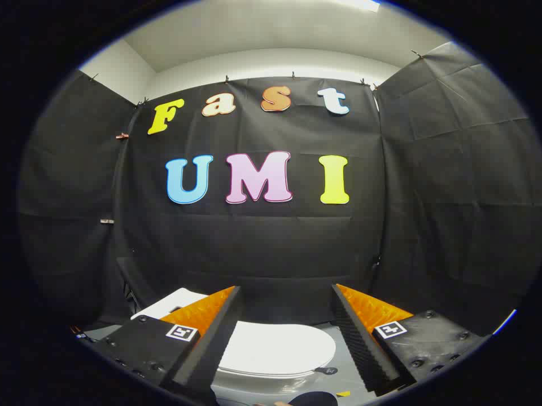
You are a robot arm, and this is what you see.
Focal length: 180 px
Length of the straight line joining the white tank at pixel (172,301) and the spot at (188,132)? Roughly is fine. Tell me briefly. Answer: That's roughly 41 inches.
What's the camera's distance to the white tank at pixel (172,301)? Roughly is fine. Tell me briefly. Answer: It's about 20 inches away.
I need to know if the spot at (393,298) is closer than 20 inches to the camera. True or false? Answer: False.
